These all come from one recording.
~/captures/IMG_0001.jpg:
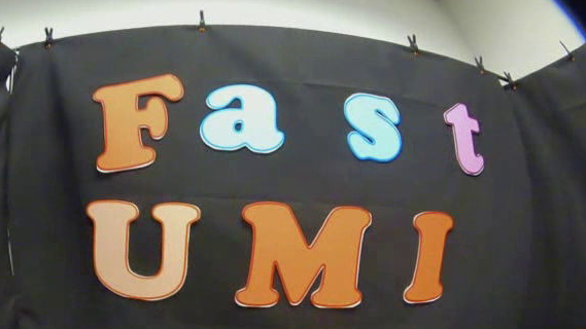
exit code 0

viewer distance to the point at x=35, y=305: 67 cm
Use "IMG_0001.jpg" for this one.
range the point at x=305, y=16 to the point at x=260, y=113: 50 cm
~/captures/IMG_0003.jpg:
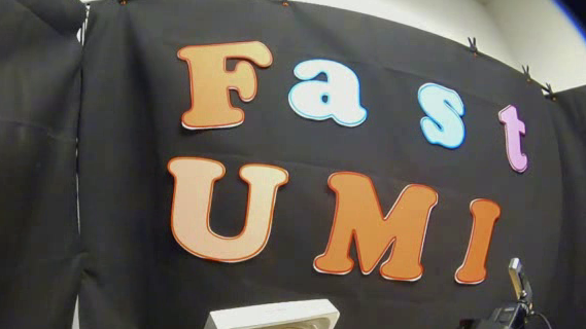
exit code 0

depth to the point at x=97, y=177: 84 cm
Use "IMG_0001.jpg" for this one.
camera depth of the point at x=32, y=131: 77 cm
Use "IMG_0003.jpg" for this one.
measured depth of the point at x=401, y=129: 98 cm
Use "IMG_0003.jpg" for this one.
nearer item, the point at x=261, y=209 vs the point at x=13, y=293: The point at x=13, y=293
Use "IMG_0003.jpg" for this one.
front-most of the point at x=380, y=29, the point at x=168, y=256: The point at x=168, y=256
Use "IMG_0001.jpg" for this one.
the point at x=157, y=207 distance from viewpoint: 79 cm
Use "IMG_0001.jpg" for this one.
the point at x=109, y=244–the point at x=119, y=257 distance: 5 cm
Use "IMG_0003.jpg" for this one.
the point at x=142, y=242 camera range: 86 cm
